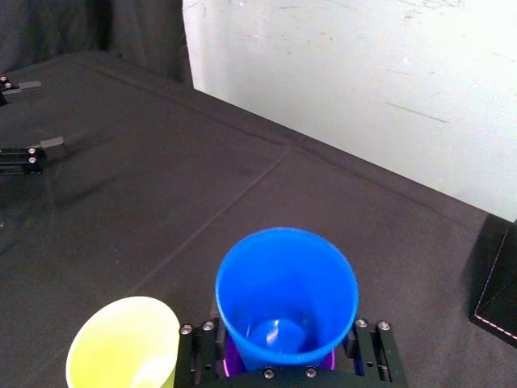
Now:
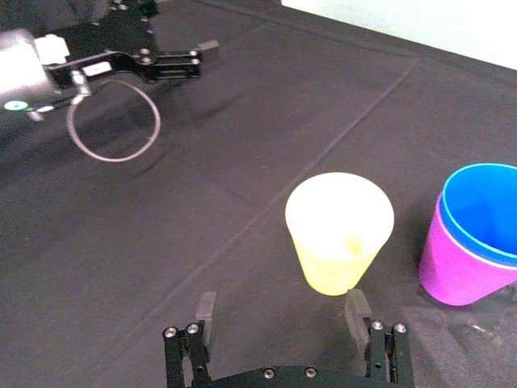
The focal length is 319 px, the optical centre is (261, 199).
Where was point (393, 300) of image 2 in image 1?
out of view
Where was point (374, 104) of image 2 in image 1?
[242, 192]
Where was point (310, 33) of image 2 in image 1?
[199, 115]
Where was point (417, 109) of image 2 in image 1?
[280, 198]
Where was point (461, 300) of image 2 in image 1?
out of view
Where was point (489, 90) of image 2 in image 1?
[346, 181]
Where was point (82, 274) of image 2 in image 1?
out of view
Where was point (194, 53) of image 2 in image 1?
[32, 151]
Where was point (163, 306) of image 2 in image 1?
out of view
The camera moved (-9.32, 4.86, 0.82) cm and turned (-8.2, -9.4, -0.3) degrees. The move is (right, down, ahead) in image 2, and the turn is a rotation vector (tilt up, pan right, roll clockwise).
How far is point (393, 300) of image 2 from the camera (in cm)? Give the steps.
Match in image 1: out of view, so can't triangulate
Depth ~ 23.9 cm
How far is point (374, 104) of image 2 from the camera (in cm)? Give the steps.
Match in image 1: (242, 192)
Lens distortion: small
With the camera's turn undone = (242, 192) rotated by (8.2, 9.4, 0.3) degrees = (295, 146)
Shift in x = 295 - 374 = -79 px
Pixels from centre = 295 - 261 = 34 px
Depth = (focal length * move right - pixels from centre * move ahead) / shift = (319 * (-9.32) - 34 * 0.82) / (-79) = (-2973.08 - 27.88) / (-79) = -3000.96 / (-79) = 38.0 cm
